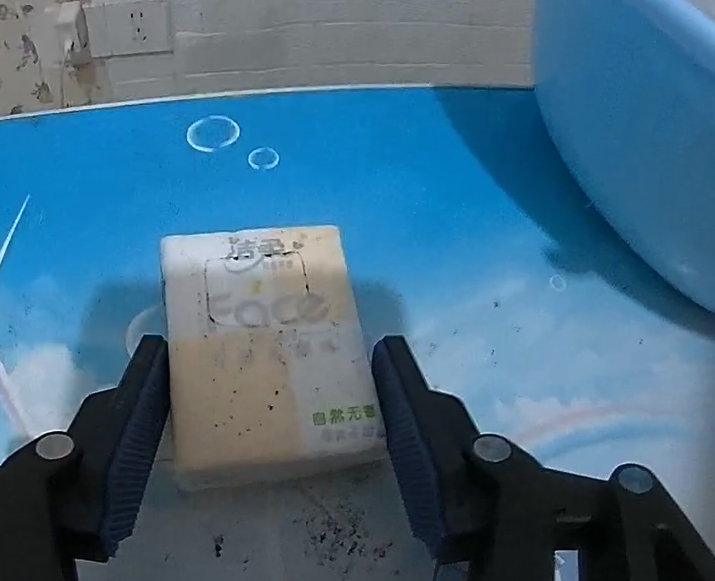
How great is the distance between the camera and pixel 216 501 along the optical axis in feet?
0.37

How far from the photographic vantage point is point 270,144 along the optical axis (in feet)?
0.58

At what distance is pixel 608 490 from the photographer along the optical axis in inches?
2.97

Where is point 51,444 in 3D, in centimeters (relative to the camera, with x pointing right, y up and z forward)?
(-4.9, -2.8, 7.2)

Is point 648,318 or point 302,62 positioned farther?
point 302,62

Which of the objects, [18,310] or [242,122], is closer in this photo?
[18,310]

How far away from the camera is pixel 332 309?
0.387 feet

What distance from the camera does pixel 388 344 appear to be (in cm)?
11.4

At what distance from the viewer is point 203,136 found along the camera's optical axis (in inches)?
6.82

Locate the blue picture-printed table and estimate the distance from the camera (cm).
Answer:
[475, 243], 16.5 cm

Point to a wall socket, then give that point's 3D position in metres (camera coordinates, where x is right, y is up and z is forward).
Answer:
(133, 26), at (-0.288, 0.345, 0.557)

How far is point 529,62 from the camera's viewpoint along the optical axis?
0.77 m

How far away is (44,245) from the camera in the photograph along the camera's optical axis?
14.0 cm

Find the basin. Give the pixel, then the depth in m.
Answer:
(665, 175), 0.128 m

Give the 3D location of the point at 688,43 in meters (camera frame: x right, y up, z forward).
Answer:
(0.073, 0.047, 0.082)

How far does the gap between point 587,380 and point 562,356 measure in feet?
0.04

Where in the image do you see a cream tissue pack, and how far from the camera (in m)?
(267, 291), 0.116 m

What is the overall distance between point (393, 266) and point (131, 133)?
0.353ft

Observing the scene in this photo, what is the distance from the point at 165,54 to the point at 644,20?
665mm

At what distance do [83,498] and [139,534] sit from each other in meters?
0.05

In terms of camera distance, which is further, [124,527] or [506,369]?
[506,369]
